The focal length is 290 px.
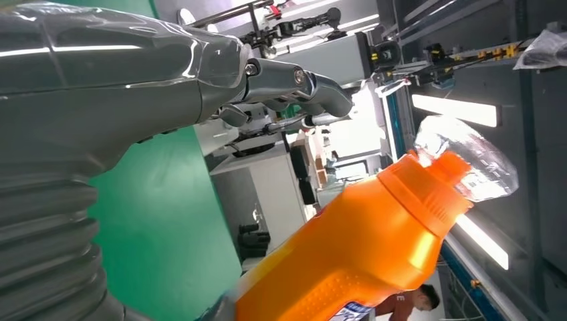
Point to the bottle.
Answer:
(354, 248)

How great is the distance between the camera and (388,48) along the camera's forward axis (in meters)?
1.495
